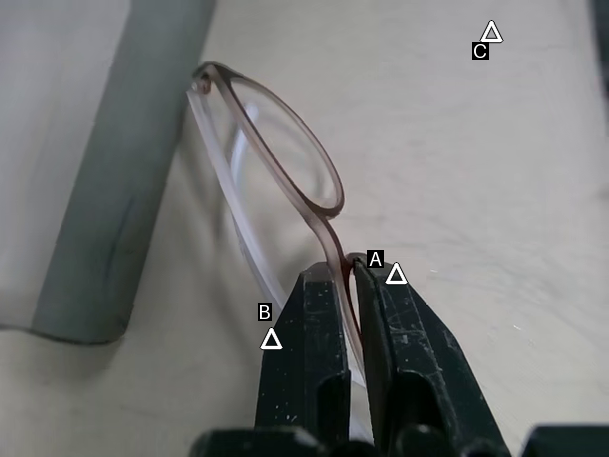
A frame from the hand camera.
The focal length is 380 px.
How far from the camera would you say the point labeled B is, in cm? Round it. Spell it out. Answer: Seven centimetres
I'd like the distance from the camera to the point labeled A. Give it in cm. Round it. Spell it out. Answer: Nine centimetres
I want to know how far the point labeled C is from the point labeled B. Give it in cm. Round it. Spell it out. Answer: Fourteen centimetres
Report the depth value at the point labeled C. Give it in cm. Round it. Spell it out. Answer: Fourteen centimetres
